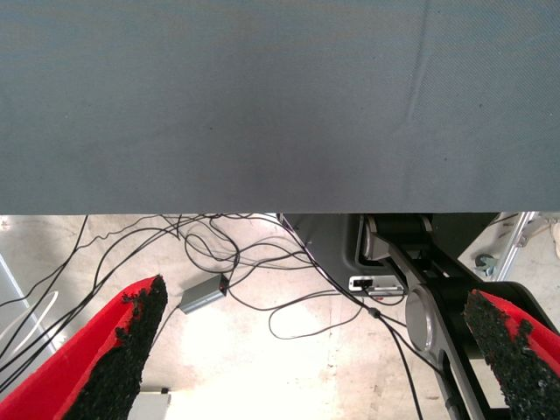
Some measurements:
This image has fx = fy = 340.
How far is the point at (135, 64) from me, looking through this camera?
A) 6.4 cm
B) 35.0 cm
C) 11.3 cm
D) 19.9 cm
D
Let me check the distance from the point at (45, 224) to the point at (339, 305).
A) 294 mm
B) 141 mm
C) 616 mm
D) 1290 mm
D
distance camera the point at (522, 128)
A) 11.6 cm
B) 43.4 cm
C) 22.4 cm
C
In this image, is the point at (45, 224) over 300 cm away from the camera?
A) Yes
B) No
B
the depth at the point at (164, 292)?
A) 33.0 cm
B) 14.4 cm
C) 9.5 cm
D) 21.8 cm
C
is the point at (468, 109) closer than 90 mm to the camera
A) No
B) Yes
A
